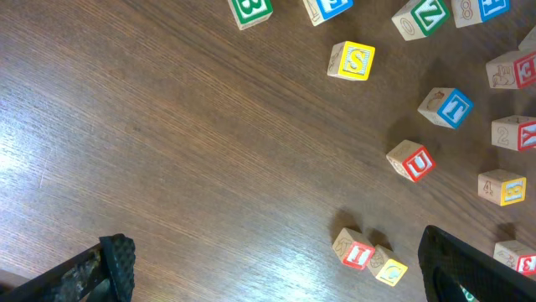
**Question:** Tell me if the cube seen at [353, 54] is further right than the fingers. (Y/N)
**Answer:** Y

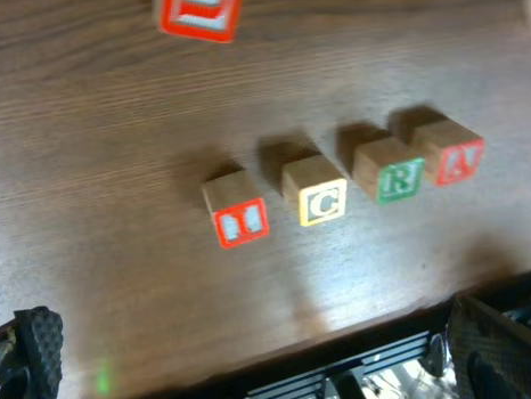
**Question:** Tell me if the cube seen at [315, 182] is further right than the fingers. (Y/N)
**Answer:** Y

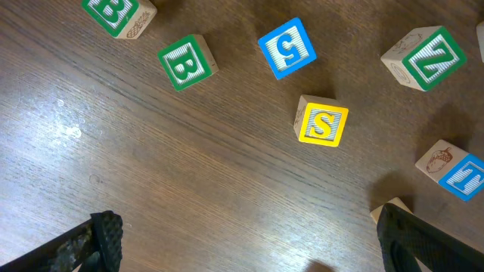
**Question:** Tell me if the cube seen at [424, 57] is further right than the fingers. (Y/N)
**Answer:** Y

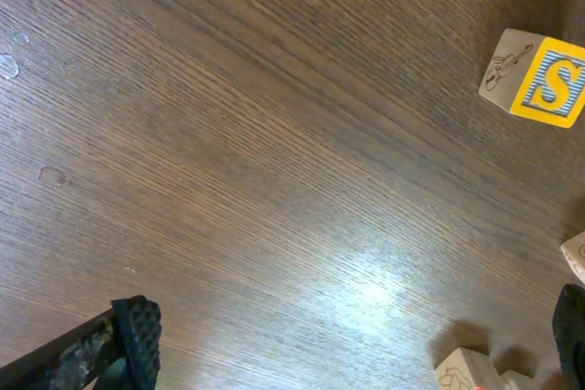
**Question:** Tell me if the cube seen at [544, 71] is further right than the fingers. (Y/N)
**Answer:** Y

